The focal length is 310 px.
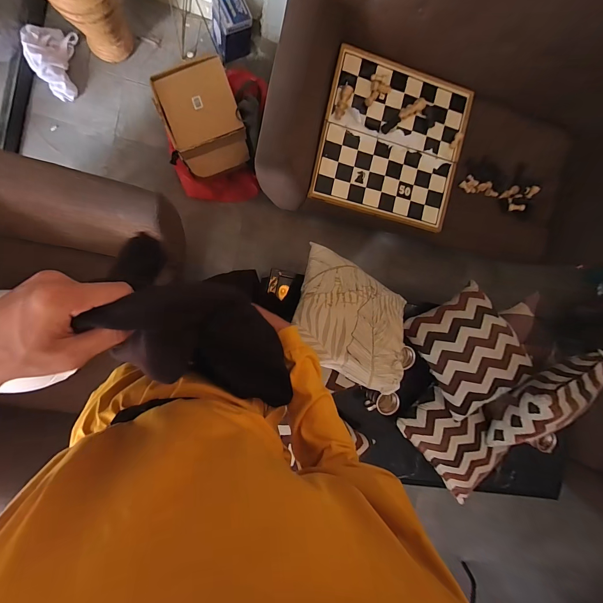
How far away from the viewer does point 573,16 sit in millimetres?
985

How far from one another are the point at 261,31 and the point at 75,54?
75.9 centimetres

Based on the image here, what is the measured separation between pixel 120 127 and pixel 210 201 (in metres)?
0.477

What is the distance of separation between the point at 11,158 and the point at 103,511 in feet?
2.468

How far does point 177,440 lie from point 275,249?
116.1 cm

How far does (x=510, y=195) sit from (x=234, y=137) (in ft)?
3.668

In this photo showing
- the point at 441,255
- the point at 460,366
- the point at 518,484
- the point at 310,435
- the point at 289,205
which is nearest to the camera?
the point at 310,435

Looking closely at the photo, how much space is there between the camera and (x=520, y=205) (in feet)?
4.086

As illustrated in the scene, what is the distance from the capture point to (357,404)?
1081 mm

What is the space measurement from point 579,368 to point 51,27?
2.179 meters

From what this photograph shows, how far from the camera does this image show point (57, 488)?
24.9 cm

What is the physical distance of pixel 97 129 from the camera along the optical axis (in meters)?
1.252

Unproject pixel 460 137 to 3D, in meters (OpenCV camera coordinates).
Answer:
(0.560, -0.579, 1.089)

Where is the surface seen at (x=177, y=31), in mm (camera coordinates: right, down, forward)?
(-510, -1110, 1239)

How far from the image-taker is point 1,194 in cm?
66.2

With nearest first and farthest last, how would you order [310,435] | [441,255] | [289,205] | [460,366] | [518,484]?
[310,435], [460,366], [289,205], [518,484], [441,255]

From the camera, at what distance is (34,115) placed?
3.937ft

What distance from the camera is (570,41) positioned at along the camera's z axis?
102.3cm

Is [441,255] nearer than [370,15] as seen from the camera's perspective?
No

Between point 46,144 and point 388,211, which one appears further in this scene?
point 46,144

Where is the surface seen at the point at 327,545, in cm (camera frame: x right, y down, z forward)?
(2.0, 18.8, 24.0)

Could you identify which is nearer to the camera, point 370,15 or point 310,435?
point 310,435

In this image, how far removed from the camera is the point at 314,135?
38.27 inches
